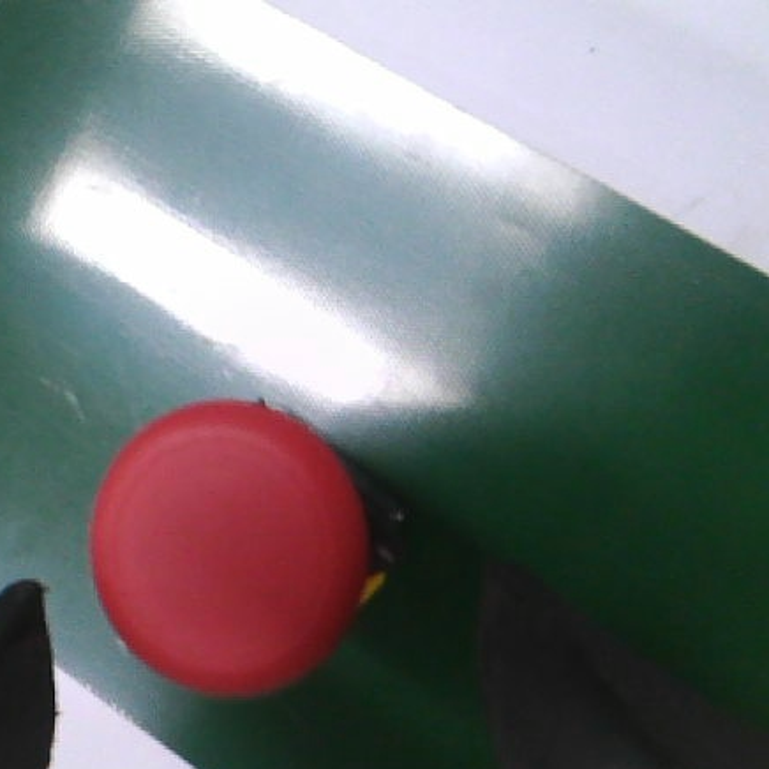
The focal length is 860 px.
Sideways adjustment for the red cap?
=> 0.5 cm to the left
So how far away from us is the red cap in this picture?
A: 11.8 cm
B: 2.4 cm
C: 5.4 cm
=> A: 11.8 cm
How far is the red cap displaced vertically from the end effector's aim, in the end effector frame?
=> 1.1 cm up
